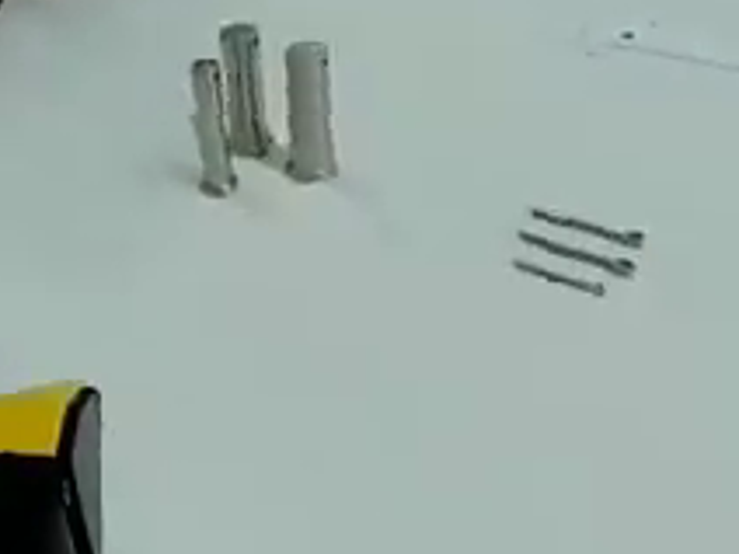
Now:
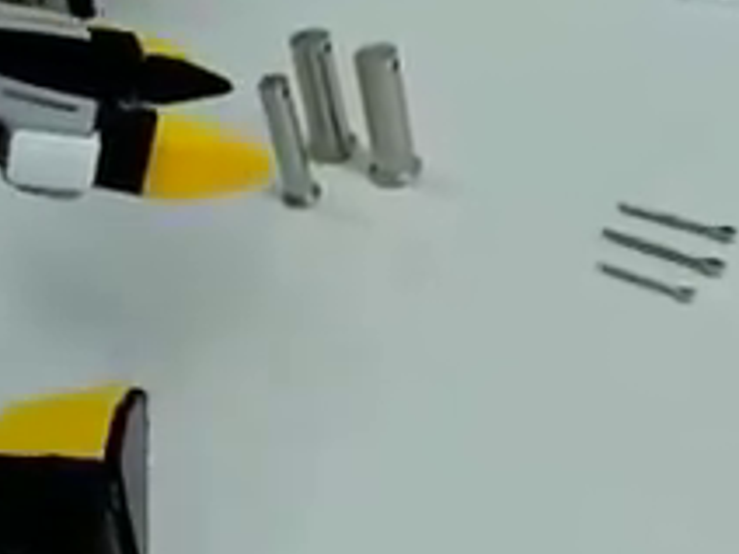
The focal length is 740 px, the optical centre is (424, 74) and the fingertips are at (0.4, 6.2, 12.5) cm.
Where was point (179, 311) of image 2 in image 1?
[105, 293]
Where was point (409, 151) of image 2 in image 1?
[328, 150]
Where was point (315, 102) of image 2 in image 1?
[239, 96]
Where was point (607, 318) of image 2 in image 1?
[525, 316]
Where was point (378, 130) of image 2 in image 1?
[300, 126]
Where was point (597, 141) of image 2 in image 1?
[508, 155]
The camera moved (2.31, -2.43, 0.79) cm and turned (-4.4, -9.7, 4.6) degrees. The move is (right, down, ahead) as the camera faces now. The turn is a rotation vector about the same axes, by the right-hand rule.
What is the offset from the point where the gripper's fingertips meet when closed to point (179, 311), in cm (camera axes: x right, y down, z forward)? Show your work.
In image 1: (105, 293)
Lens distortion: too large to triangulate
Depth by eye ≈ 27.9 cm
Right of the camera ≈ -10.0 cm
Down from the camera ≈ 9.7 cm
From the fingertips = (right, down, depth) - fingertips = (-10.0, 9.7, 27.9) - (0.4, 6.2, 12.5) = (-10.4, 3.5, 15.4) cm
Would the fingertips close on that exact spot? no
